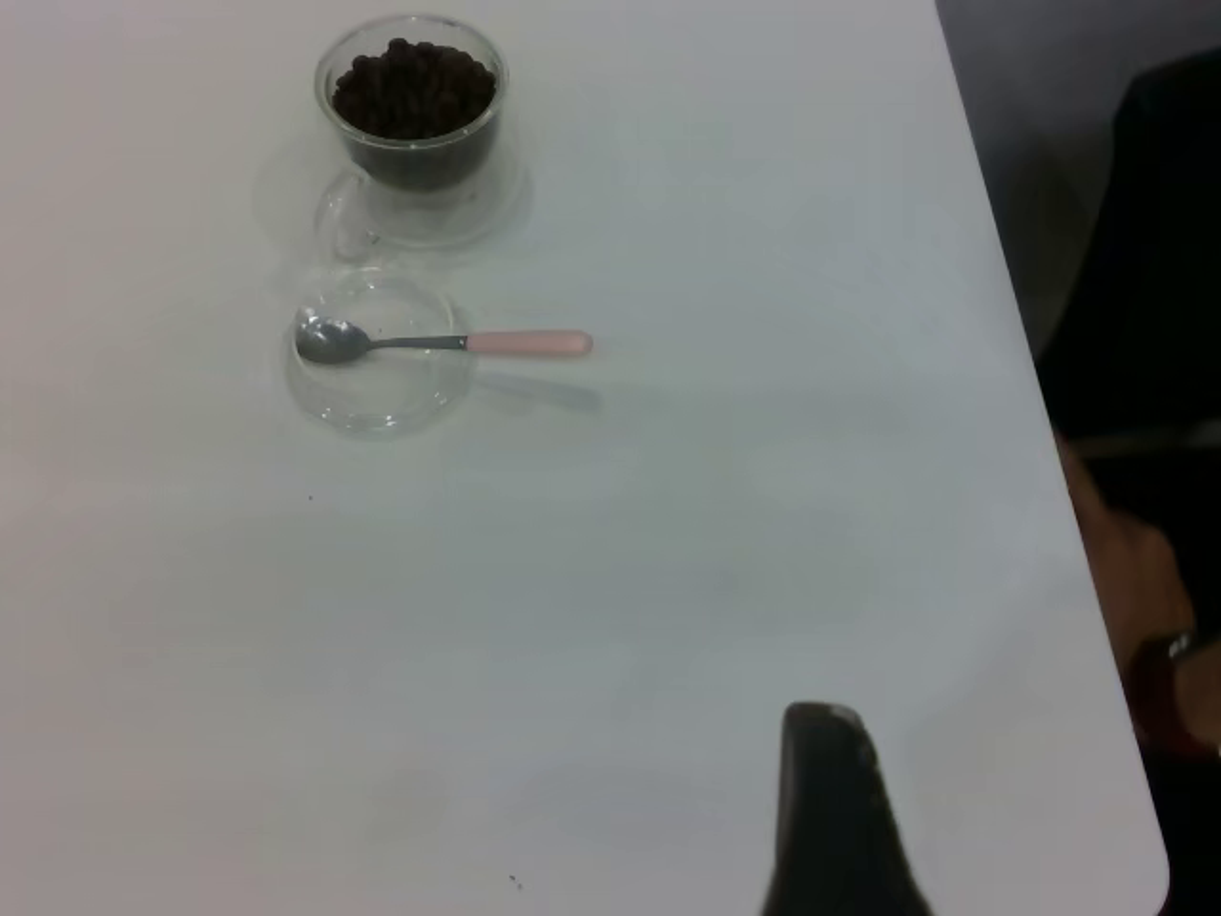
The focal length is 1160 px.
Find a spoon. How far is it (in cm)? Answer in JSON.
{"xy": [332, 342], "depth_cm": 54.1}
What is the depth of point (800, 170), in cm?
60.8
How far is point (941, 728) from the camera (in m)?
0.47
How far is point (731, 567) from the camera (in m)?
0.50
